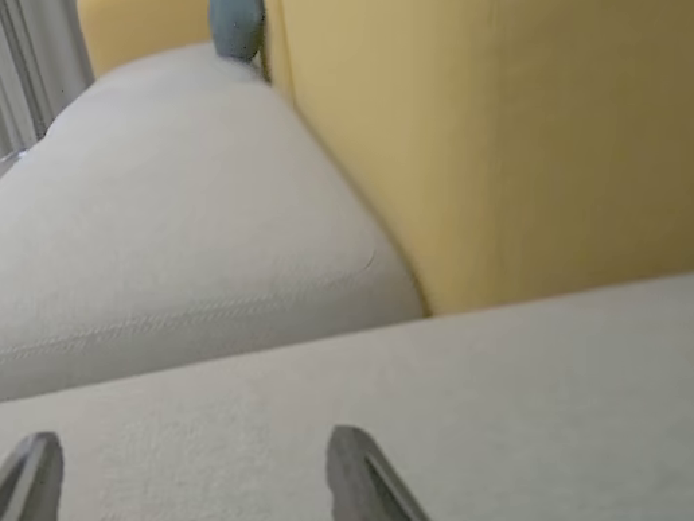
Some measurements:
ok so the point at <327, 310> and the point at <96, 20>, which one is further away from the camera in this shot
Of the point at <327, 310> and the point at <96, 20>, the one with the larger depth is the point at <96, 20>.
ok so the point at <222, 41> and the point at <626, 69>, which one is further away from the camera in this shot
Of the point at <222, 41> and the point at <626, 69>, the one with the larger depth is the point at <222, 41>.
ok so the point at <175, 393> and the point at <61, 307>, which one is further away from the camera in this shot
Of the point at <175, 393> and the point at <61, 307>, the one with the larger depth is the point at <61, 307>.
